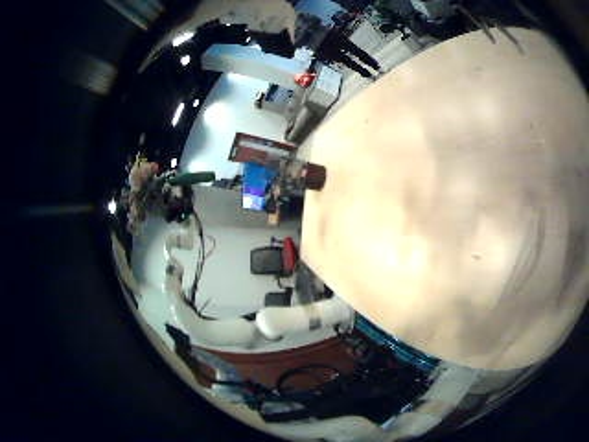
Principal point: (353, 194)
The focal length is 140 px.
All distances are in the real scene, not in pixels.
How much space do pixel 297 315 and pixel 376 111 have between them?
0.678 metres

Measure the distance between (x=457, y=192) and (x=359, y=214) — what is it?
0.810 ft

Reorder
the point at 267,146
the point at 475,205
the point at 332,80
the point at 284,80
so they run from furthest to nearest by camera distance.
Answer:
1. the point at 267,146
2. the point at 284,80
3. the point at 332,80
4. the point at 475,205

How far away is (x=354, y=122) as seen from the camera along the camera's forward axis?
471 millimetres

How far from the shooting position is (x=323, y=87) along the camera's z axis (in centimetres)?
212.4

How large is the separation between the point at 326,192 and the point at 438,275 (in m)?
0.470

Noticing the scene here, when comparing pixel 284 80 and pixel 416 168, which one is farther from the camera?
pixel 284 80

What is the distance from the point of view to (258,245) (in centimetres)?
201.6

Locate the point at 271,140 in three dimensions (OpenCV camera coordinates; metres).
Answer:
(-2.433, -1.587, 3.527)

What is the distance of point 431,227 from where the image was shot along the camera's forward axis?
0.222 metres

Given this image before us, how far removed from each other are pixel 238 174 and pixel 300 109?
2.361 m

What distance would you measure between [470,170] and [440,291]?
0.695 feet

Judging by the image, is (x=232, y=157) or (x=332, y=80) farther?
(x=232, y=157)

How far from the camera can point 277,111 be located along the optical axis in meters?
3.579

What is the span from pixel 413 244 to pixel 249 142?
449.8cm

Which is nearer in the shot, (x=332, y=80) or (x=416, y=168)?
(x=416, y=168)

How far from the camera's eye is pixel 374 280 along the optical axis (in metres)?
0.300

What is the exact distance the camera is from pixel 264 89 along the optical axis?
332.8 cm

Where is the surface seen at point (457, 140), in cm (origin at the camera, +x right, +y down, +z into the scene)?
(18.3, -9.6, 19.9)

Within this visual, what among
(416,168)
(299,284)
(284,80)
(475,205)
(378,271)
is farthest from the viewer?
(284,80)

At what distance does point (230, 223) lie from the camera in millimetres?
1868

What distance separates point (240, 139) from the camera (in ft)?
9.745

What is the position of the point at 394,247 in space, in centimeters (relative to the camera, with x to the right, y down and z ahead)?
(8.7, 11.3, 27.7)
